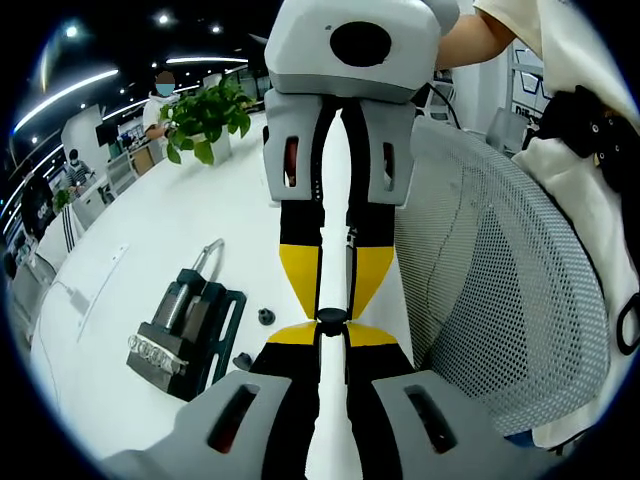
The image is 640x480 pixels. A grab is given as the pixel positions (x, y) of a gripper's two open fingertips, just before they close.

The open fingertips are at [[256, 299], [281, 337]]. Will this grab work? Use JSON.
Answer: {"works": true}

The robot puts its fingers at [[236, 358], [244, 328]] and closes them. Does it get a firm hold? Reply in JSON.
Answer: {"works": false, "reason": "misses"}

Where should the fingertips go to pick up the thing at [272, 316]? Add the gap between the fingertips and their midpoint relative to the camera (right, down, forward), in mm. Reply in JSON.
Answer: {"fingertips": [[263, 332], [268, 304]], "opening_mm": 35, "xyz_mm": [-67, 92, 207]}

